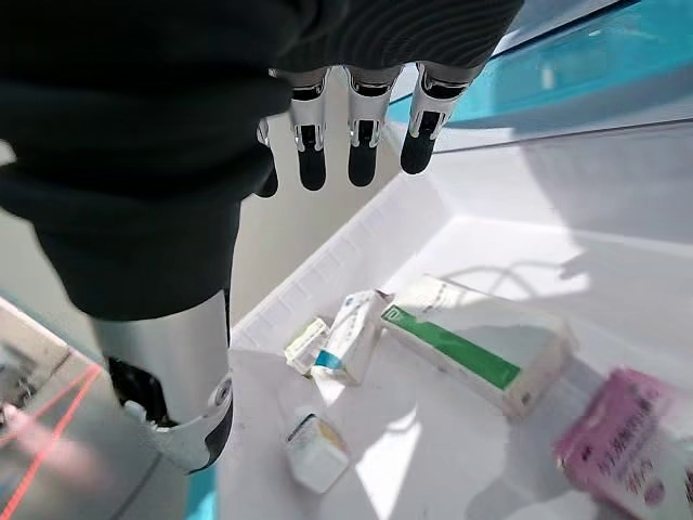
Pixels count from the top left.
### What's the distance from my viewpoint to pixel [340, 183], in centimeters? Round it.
It's roughly 75 cm from the lens.

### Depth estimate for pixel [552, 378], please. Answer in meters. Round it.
About 0.25 m.

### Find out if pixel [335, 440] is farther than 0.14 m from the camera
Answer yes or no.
yes

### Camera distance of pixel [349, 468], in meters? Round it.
Around 0.29 m.

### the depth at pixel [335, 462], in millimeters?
Pixel [335, 462] sits about 281 mm away.

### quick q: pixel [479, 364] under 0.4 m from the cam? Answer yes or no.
yes

